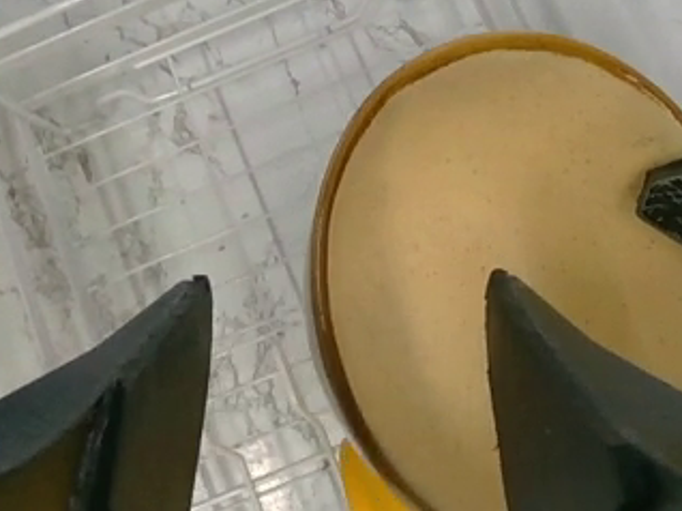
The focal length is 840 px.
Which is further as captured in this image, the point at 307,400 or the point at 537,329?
the point at 307,400

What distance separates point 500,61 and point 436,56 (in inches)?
0.68

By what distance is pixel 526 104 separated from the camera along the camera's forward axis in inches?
7.52

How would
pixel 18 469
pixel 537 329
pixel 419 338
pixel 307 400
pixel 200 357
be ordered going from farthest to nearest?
1. pixel 307 400
2. pixel 419 338
3. pixel 200 357
4. pixel 537 329
5. pixel 18 469

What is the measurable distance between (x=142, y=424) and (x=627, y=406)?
55 mm

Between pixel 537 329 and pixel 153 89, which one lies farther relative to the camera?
pixel 153 89

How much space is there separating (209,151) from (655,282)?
34.0cm

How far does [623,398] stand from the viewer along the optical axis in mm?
91

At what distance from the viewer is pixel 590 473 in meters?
0.09

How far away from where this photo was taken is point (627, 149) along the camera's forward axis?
7.86 inches

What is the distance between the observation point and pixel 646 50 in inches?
18.52

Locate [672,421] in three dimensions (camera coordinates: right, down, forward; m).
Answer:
(0.033, 0.017, 0.085)

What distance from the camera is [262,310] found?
0.48 m

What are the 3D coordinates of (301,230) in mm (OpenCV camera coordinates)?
(-23, -15, 486)

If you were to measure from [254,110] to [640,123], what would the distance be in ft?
1.08

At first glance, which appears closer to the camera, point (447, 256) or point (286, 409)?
point (447, 256)

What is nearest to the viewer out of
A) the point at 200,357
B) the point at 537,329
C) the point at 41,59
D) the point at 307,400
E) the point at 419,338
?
the point at 537,329

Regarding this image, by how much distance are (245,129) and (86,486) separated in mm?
426

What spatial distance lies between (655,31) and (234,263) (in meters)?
0.28

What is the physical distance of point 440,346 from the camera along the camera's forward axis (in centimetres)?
18.2

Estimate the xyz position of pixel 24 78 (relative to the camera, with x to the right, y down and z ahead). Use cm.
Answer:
(-19.6, -11.0, 51.8)

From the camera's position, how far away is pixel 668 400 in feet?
0.30

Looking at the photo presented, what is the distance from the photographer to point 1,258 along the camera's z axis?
508 mm
